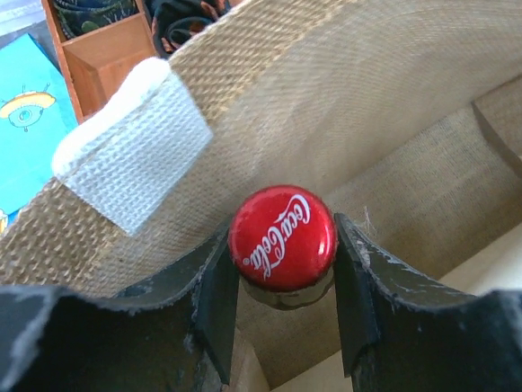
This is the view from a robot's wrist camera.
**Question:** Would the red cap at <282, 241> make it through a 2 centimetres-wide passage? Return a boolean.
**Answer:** False

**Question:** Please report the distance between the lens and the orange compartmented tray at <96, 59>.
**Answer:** Estimated at 36.1 centimetres.

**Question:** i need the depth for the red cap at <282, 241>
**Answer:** Roughly 10.7 centimetres.

